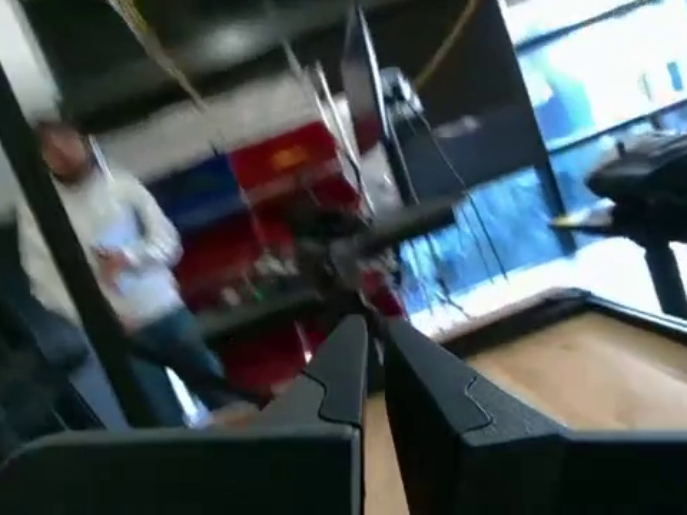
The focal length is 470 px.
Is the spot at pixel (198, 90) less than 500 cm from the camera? Yes
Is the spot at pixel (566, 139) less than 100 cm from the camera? No
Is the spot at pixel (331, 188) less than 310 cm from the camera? Yes
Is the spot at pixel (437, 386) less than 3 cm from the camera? No
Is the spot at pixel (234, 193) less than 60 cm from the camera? No
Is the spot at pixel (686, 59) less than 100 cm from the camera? No
